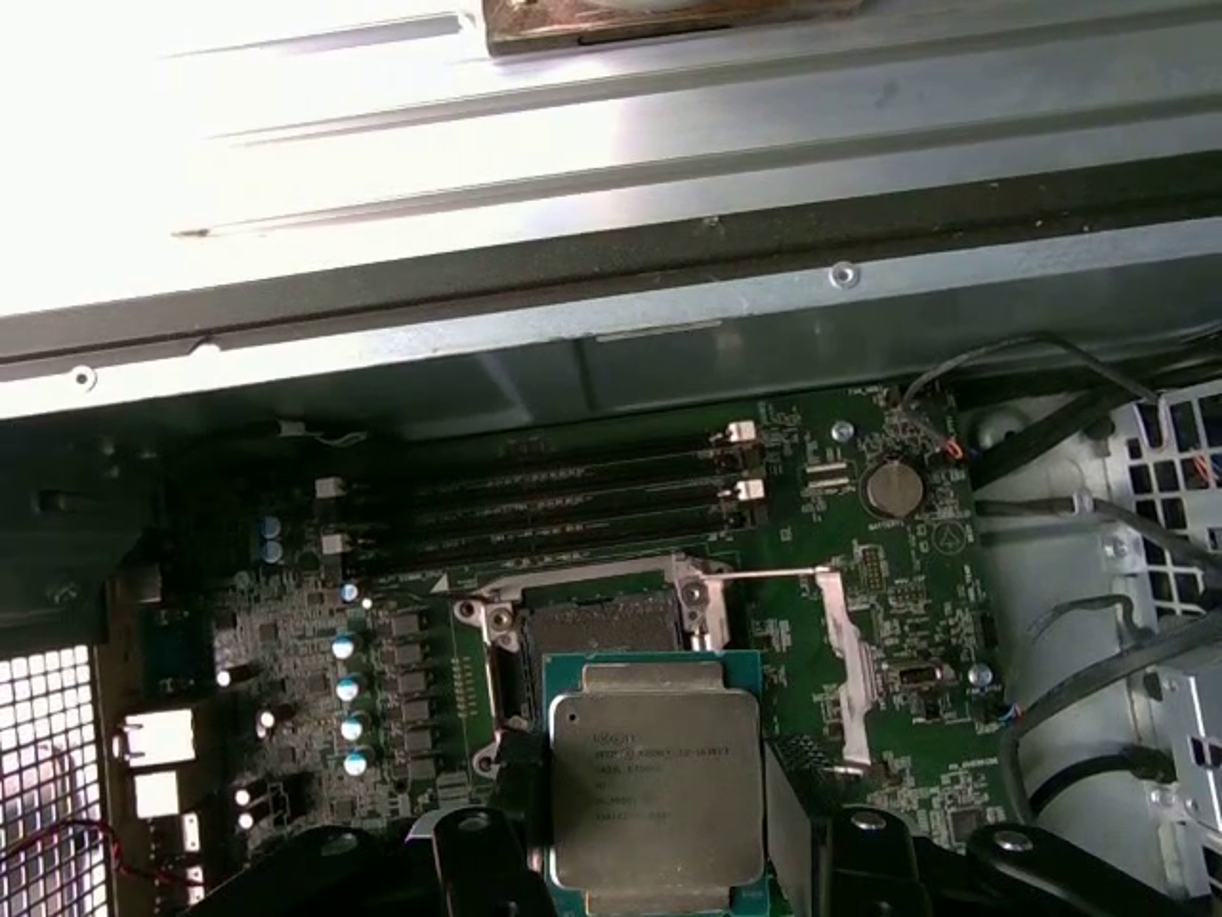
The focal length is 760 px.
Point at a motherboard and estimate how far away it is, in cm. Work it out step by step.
Position in the image: (379, 602)
Endpoints: (144, 631), (989, 615)
Size in the image = sqrt((989 - 144)^2 + (631 - 615)^2) = 845 px
True size ≈ 30.4 cm
Depth = focal length * true size / size in the image = 760 * 30.4 / 845 = 27.3 cm
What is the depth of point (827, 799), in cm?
12.0
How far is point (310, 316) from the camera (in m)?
0.135
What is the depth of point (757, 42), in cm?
30.7
